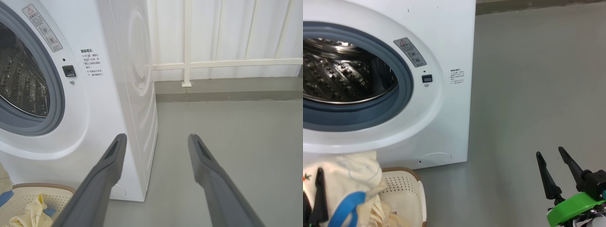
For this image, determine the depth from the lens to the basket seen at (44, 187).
~45.0 centimetres
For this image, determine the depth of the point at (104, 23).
~24.0 centimetres
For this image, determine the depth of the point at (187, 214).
~46.2 centimetres
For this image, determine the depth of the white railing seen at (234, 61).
~94.6 centimetres
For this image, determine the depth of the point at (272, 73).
~101.9 centimetres
